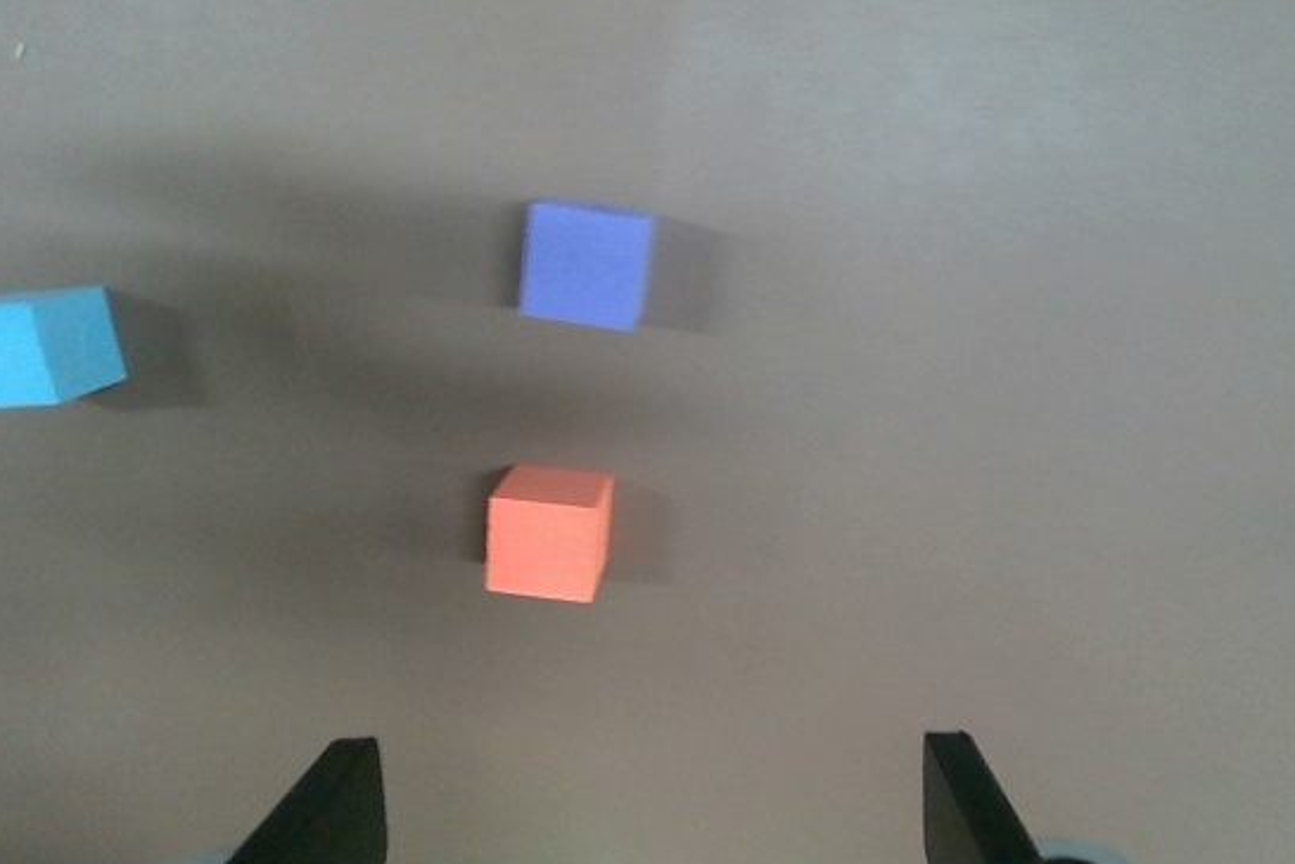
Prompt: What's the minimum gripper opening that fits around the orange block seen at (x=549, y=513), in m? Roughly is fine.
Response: Just about 0.07 m.

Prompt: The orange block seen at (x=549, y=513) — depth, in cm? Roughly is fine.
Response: It's about 52 cm away.

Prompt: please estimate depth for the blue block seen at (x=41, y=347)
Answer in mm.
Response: That's 499 mm.

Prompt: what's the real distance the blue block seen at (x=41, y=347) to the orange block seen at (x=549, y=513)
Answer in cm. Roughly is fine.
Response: That's roughly 29 cm.

